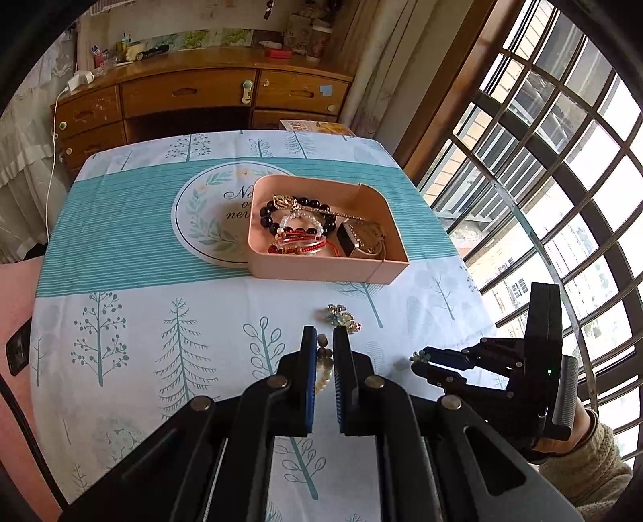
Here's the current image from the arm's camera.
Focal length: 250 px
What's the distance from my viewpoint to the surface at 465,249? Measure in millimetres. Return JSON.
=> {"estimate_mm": 1516}
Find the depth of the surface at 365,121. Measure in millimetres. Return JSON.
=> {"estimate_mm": 849}
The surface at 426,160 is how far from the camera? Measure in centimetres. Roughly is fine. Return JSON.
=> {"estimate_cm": 77}
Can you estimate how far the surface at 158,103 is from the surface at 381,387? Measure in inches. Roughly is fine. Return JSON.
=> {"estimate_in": 38}
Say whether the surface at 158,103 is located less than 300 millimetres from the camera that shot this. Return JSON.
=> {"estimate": false}
